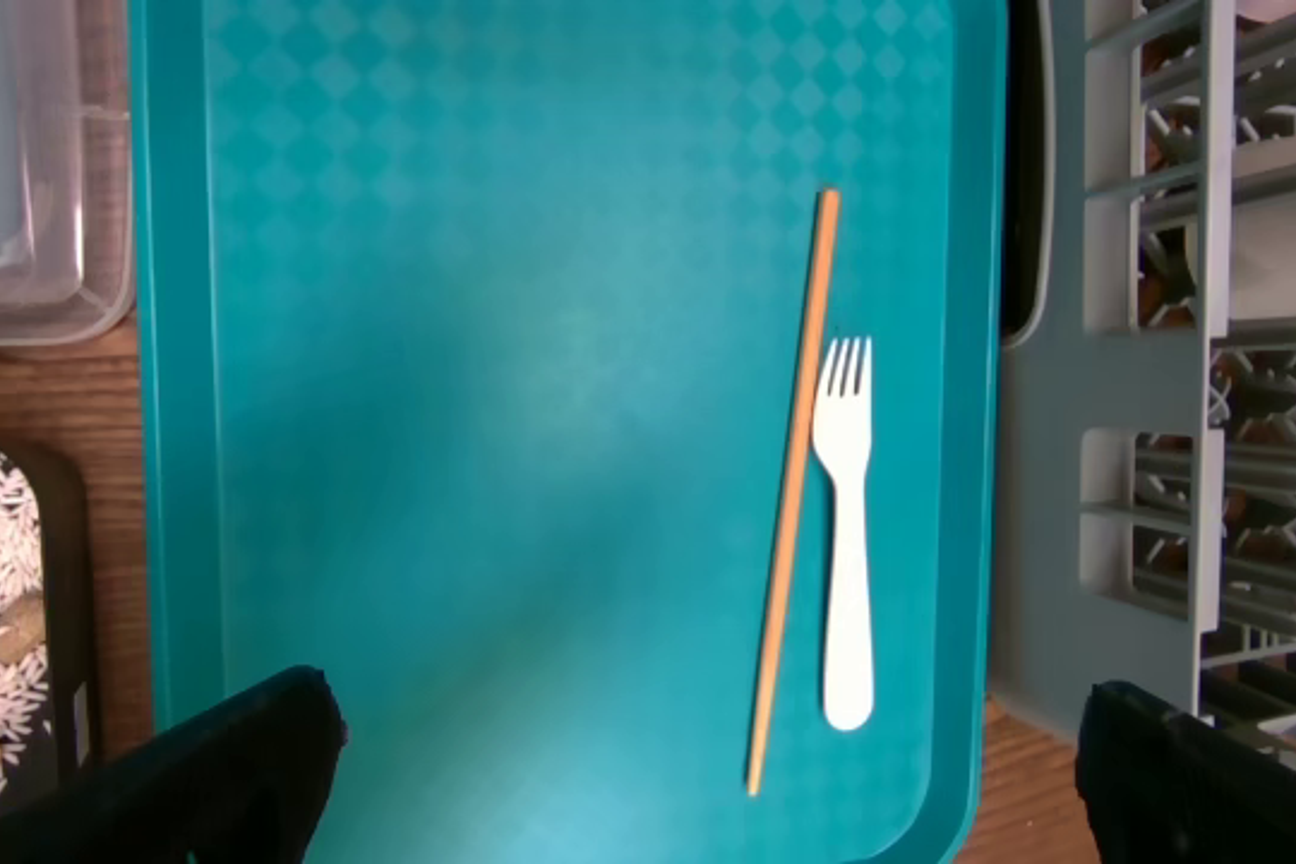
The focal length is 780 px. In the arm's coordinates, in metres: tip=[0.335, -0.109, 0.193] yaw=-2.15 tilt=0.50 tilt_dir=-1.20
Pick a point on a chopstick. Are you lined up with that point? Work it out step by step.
Chopstick: at (822, 255)
Spot straight below the gripper: (542, 498)
Error right in the picture ~ 0.107 m
Error up in the picture ~ 0.093 m
Picture right, in the arm's axes = (cos(yaw), sin(yaw)) = (cos(-2.15), sin(-2.15)) = (-0.547, -0.837)
Picture up, in the arm's axes = (-sin(yaw), cos(yaw)) = (0.837, -0.547)
Move = error right * picture right + error up * picture up = 0.107 * (-0.547, -0.837) + 0.093 * (0.837, -0.547) = (0.019, -0.140) m
New position = tip + move = (0.335, -0.109) + (0.019, -0.140) = (0.354, -0.249) m
Distance to move = sqrt(0.019**2 + (-0.140)**2) = 0.141 m
Lined up (within 0.02 m)? 0.141 >= 0.02, so no
